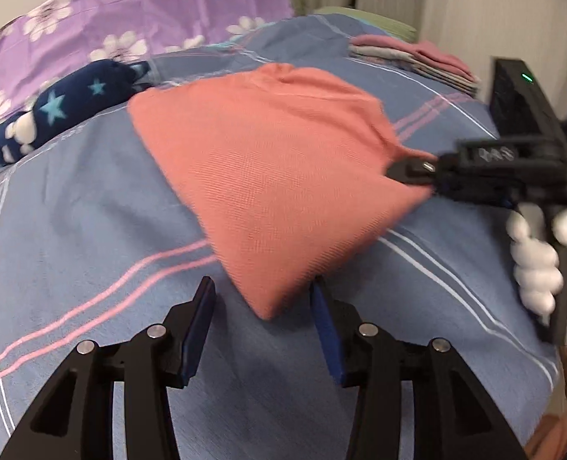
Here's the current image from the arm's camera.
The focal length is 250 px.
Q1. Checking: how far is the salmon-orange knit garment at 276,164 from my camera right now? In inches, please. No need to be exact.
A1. 6

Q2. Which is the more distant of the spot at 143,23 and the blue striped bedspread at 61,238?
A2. spot at 143,23

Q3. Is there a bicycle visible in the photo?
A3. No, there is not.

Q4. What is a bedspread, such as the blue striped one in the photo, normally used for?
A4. Covering a bed

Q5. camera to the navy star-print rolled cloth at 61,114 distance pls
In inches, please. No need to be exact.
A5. 10

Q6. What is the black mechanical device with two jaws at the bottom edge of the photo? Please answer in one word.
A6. Gripper

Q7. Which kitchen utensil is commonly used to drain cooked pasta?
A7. A colander

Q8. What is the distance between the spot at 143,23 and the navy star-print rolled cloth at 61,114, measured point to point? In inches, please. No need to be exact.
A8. 30

